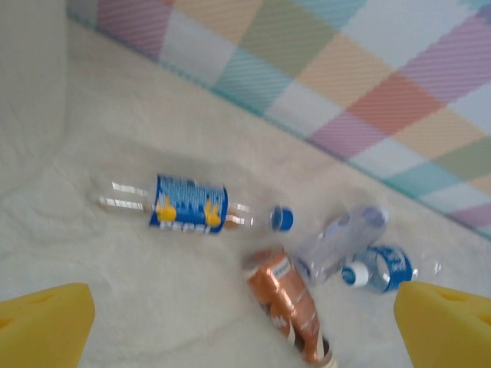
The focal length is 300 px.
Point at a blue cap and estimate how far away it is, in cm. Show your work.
Location: (281, 215)
Edge pixels: (282, 207), (282, 231)
Apparent span = 231 - 207 = 24 px
Real span ≈ 2.9 cm
Distance from the camera = focal length * real span / apparent span = 300 * 2.9 / 24 = 36.2 cm
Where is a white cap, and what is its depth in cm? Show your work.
Location: (355, 274)
Edge pixels: (343, 279), (368, 270)
Apparent span = sqrt((368 - 343)^2 + (279 - 270)^2) = 27 px
Real span ≈ 3.5 cm
Distance from the camera = focal length * real span / apparent span = 300 * 3.5 / 27 = 38.9 cm
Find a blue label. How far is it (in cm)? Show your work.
Location: (188, 206)
Edge pixels: (155, 201), (226, 212)
Apparent span = sqrt((226 - 155)^2 + (212 - 201)^2) = 72 px
Real span ≈ 7.5 cm
Distance from the camera = focal length * real span / apparent span = 300 * 7.5 / 72 = 31.2 cm
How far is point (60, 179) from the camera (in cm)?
31.8
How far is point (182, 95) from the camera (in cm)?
41.6
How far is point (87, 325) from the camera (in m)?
0.091
